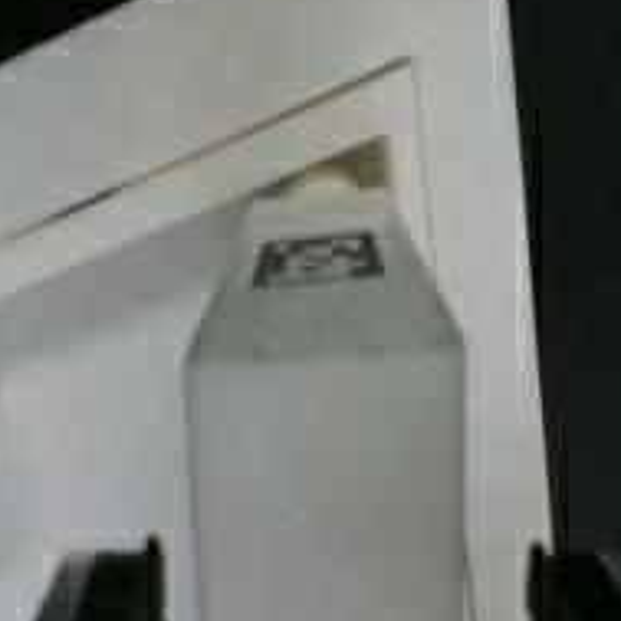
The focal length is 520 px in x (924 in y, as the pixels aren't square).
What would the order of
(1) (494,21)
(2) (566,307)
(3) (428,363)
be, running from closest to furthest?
(3) (428,363) < (1) (494,21) < (2) (566,307)

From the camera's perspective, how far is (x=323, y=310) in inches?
2.51

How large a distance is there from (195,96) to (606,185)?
110 mm

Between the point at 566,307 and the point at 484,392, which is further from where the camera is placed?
the point at 566,307

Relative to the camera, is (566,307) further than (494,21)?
Yes

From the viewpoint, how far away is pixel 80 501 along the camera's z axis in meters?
0.156

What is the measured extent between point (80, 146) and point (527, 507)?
0.374 feet

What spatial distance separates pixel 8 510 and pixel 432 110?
0.455 ft

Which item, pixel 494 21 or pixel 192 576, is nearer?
pixel 494 21

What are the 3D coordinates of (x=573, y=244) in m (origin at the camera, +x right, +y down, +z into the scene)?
(0.073, -0.010, 0.145)

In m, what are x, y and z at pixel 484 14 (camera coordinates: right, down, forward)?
(0.037, -0.035, 0.110)

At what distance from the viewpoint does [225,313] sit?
0.213 ft

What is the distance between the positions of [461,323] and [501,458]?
2.2 centimetres

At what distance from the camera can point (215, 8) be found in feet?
0.359

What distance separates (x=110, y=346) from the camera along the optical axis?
5.87 inches

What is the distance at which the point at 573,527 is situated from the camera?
158 millimetres

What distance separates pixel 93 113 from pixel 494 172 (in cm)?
8.8

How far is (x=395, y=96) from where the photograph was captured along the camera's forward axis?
0.112 meters

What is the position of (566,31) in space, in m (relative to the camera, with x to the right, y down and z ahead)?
(0.067, -0.041, 0.136)

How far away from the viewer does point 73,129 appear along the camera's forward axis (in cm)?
11.4

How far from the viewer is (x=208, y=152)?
114 millimetres

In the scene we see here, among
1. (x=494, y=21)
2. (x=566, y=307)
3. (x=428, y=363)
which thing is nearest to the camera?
(x=428, y=363)

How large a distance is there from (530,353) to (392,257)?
63mm
